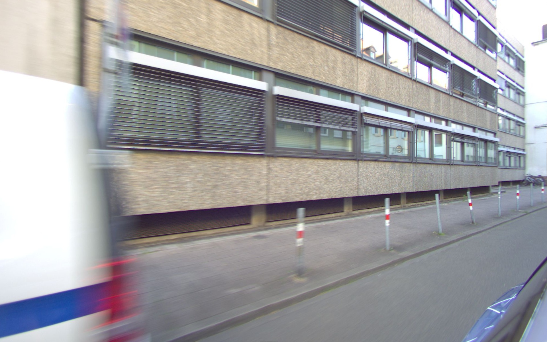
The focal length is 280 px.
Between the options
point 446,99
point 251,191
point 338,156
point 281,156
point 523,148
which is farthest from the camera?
point 523,148

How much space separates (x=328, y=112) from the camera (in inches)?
320

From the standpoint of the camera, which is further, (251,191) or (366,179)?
(366,179)

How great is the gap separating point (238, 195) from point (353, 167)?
403 cm

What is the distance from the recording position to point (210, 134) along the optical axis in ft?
19.3

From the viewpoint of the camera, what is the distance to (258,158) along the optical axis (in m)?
6.35

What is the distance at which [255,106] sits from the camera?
260 inches

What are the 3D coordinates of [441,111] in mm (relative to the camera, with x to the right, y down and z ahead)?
(7359, -2302, 12120)

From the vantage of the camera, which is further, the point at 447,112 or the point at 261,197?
the point at 447,112

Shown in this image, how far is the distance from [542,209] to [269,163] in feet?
38.8

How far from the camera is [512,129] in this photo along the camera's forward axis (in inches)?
1006

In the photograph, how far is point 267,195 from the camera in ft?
21.6

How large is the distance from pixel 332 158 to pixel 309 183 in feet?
3.53

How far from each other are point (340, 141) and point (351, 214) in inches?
89.4

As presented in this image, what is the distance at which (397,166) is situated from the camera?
32.5ft

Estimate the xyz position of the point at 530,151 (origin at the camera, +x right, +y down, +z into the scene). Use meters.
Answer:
(26.58, -1.58, 28.80)

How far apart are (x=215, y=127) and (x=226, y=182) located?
3.71 feet

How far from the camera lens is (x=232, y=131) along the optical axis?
606cm

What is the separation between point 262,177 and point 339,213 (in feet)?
11.0

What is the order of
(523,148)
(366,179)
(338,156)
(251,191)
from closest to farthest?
(251,191)
(338,156)
(366,179)
(523,148)

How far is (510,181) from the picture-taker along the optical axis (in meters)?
26.0

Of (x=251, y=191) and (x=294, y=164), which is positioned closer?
(x=251, y=191)

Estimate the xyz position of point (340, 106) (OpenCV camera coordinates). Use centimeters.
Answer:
(201, -168, 808)
